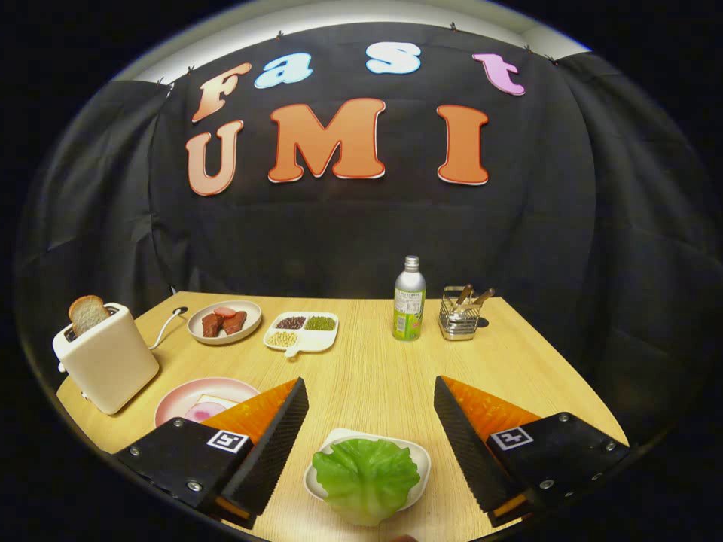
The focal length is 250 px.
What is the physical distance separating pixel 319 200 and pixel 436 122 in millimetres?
460

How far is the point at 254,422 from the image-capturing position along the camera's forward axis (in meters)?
0.081

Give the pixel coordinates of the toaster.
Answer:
[107,366]

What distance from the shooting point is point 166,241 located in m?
0.914

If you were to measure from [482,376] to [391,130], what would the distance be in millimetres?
752

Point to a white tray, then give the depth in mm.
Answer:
(419, 453), 218 mm

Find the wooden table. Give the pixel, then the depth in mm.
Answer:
(373, 369), 412 mm

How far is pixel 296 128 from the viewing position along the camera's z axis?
65.7 centimetres

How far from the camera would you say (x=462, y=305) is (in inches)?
17.93

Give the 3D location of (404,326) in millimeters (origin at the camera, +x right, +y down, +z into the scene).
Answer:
(85, 127, 480)

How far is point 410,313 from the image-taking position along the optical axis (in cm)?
46.5

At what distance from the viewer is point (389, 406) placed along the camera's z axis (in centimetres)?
31.8

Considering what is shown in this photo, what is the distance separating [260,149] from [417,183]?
0.543 metres

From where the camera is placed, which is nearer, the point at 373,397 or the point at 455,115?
the point at 373,397

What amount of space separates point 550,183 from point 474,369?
2.208ft

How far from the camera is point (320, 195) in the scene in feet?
2.381

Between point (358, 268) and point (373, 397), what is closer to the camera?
point (373, 397)

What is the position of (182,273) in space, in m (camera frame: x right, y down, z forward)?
(-0.863, 0.003, 0.967)

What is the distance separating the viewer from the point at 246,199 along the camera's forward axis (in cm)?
77.4

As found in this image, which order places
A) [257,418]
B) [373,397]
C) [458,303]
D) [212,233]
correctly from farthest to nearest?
[212,233] → [458,303] → [373,397] → [257,418]
